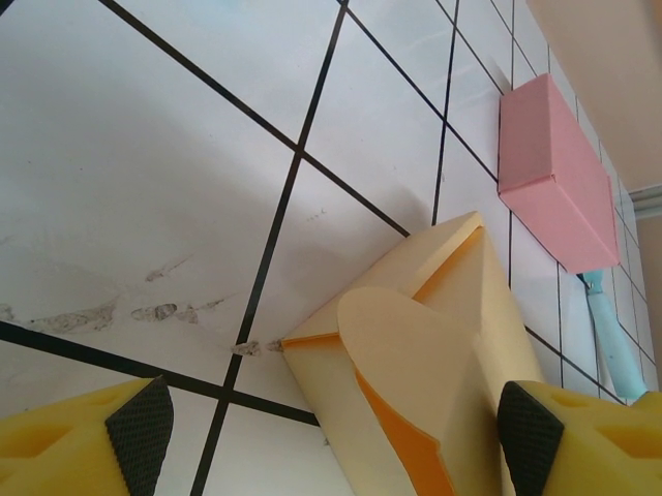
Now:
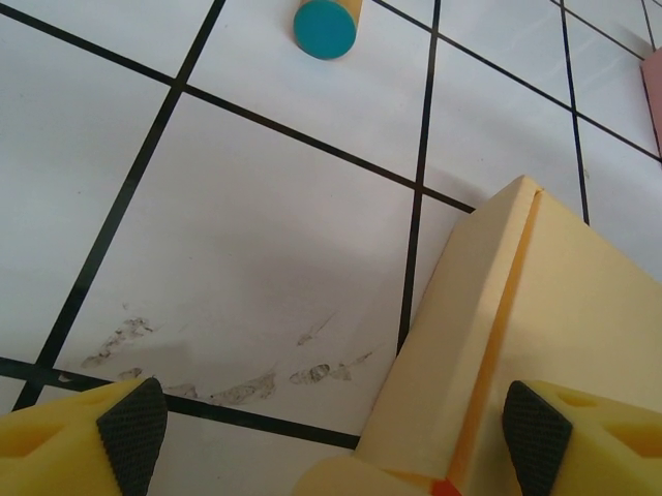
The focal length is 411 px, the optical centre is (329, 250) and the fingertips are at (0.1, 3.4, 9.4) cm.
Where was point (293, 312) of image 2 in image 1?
[146, 246]
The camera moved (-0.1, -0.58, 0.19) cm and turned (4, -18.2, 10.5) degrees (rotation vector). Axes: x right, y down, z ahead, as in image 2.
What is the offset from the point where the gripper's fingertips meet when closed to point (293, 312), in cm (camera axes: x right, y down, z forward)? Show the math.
In image 1: (146, 246)
Lens distortion: small
Corrected for the turn = (146, 246) rotated by (-4, 18.2, -10.5) degrees = (291, 293)
Parallax in y = 293 - 312 = -19 px
Pixels from centre = 293 - 250 = 43 px
Depth = (focal length * move down - pixels from centre * move ahead) / parallax = (411 * (-0.58) - 43 * 0.19) / (-19) = (-238.38 - 8.17) / (-19) = -246.55 / (-19) = 13.0 cm
Right of the camera = (x - centre x) * depth / focal length = (293 - 329) * 13.0 / 411 = -1.1 cm
Down from the camera = (y - centre y) * depth / focal length = (312 - 250) * 13.0 / 411 = 2.0 cm
From the fingertips = (right, down, depth) - fingertips = (-1.1, 2.0, 13.0) - (0.1, 3.4, 9.4) = (-1.2, -1.4, 3.6) cm
If I closed now, would that point be between the fingertips? no
